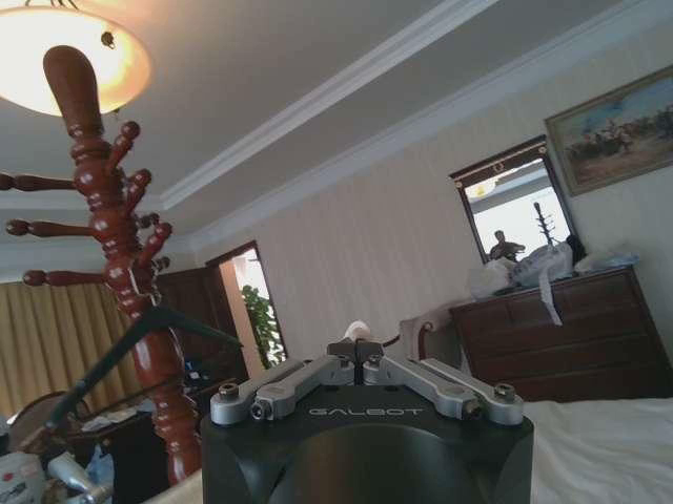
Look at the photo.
Q: What depth would a depth sensor at the camera report for the point at (433, 208)?
A: 3.58 m
Q: What depth would a depth sensor at the camera report for the red-brown wooden coat stand @ (111, 226)?
A: 0.74 m
Q: What depth would a depth sensor at the camera report for the point at (483, 55)?
A: 2.86 m
Q: What depth would a depth sensor at the camera report for the point at (242, 30)?
A: 2.08 m
Q: What depth would a depth sensor at the camera report for the point at (431, 88)?
A: 3.15 m
Q: What depth would a depth sensor at the camera report for the point at (480, 155)?
A: 3.33 m
